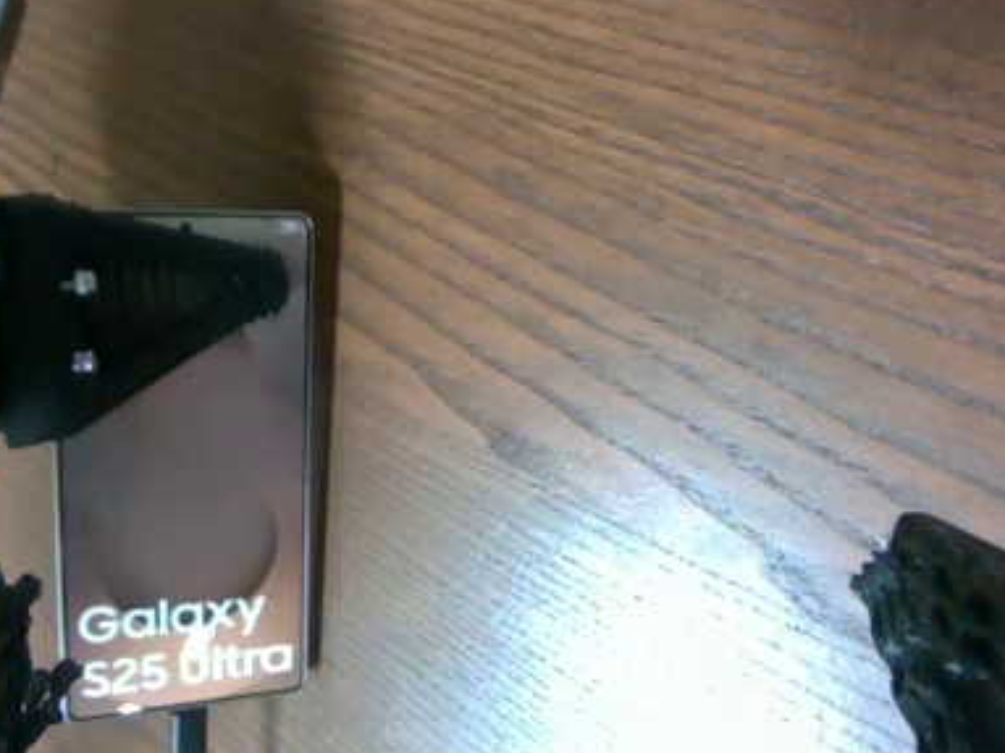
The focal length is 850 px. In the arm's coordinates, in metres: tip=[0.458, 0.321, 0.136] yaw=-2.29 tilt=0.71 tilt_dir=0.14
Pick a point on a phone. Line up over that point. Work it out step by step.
Phone: at (198, 470)
Where the gripper would land: (727, 453)
Error right in the image ≈ -0.149 m
Error up in the image ≈ -0.014 m
Image right, in the arm's axes = (cos(yaw), sin(yaw)) = (cos(-2.29), sin(-2.29)) = (-0.659, -0.752)
Image up, in the arm's axes = (-sin(yaw), cos(yaw)) = (0.752, -0.659)
Move = error right × image right + error up × image up = -0.149 × (-0.659, -0.752) + (-0.014) × (0.752, -0.659) = (0.088, 0.121) m
New position = tip + move = (0.458, 0.321) + (0.088, 0.121) = (0.546, 0.442) m
Distance to move = √(0.088² + 0.121²) = 0.150 m
Lined up before the move (within 0.02 m)? 0.150 ≥ 0.02, so no
